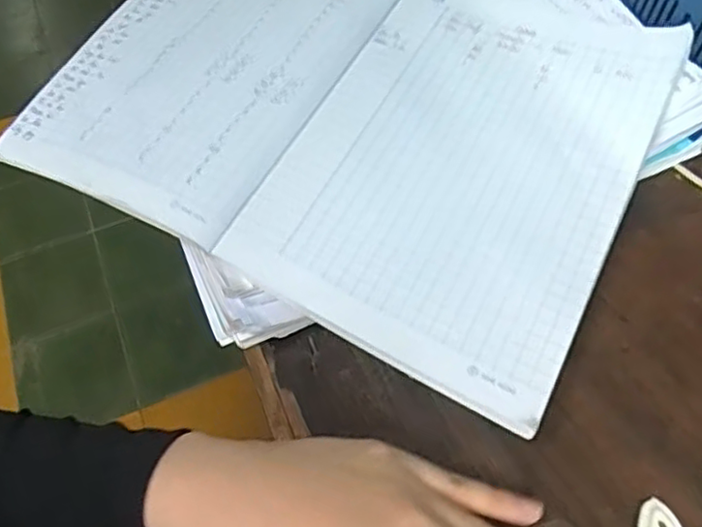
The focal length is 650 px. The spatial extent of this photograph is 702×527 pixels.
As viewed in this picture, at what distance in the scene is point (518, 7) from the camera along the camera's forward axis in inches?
16.77

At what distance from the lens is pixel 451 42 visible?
1.335ft

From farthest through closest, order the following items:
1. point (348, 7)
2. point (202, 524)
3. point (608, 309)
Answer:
point (348, 7) → point (608, 309) → point (202, 524)

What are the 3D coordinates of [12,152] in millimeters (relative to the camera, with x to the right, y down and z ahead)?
(-203, -66, 360)

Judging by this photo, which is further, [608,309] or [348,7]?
[348,7]

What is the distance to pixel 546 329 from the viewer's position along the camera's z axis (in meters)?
0.323

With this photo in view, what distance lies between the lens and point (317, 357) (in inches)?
13.43

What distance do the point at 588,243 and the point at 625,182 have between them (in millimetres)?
43

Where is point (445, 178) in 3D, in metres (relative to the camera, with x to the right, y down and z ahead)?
(0.050, -0.047, 0.360)

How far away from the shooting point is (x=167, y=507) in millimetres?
273

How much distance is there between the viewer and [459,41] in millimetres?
407

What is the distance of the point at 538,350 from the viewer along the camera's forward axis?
0.318 metres

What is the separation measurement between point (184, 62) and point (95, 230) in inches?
33.39

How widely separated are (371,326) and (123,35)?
0.855 ft

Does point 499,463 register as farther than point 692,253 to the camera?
No

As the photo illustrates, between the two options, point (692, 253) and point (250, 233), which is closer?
point (250, 233)

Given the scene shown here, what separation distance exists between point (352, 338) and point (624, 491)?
134 millimetres

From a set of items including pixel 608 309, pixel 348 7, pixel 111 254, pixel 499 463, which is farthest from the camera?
pixel 111 254

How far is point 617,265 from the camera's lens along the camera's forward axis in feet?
1.203

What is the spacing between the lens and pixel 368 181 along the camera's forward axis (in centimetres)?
35.3

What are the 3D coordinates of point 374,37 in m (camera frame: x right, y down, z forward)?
(0.014, -0.142, 0.403)

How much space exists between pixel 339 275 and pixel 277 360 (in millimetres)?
57

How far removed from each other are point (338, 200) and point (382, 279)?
50mm
